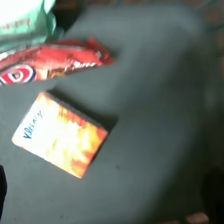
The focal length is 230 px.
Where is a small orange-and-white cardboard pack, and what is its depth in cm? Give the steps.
Position in the image: (60, 134)
Endpoints: (26, 115), (94, 155)
Size in the image = sqrt((94 - 26)**2 + (155 - 115)**2) = 79 px
Physical size ~ 7.2 cm
Distance from the camera = focal length * physical size / size in the image = 230 * 7.2 / 79 = 21.0 cm
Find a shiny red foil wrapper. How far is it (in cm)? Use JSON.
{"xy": [9, 72], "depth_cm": 21.1}
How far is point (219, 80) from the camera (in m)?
0.259
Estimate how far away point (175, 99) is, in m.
0.258
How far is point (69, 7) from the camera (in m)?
0.216
